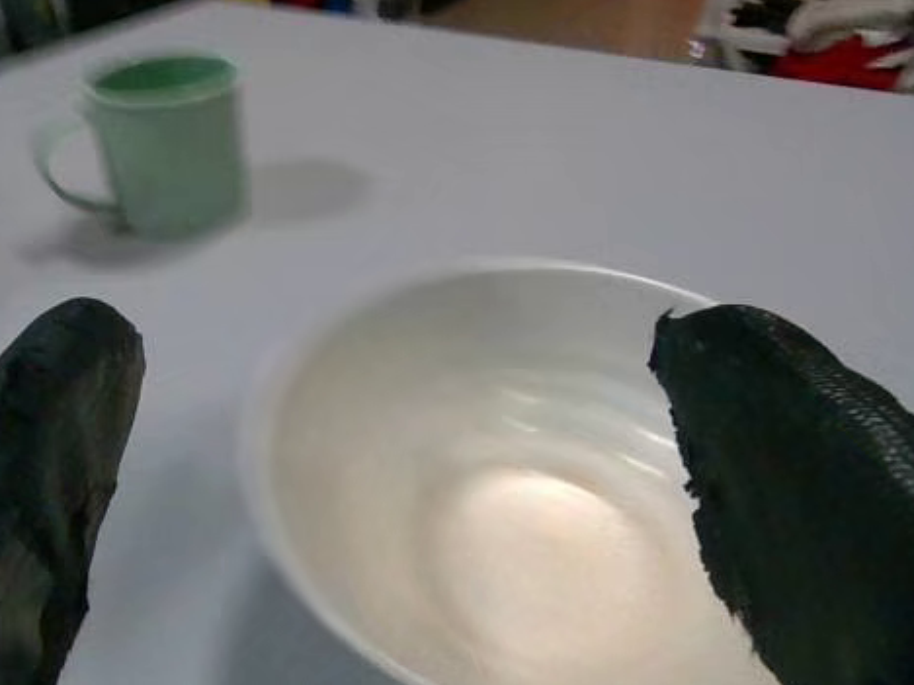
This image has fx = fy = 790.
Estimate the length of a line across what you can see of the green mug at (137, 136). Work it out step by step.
Physical size ≈ 9.8 cm
Edge pixels: (132, 62), (145, 236)
Size in pixels = √((145 - 132)² + (236 - 62)²) = 174 px
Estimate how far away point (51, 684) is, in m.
0.070
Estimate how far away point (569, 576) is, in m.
0.220
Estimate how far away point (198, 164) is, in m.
0.399
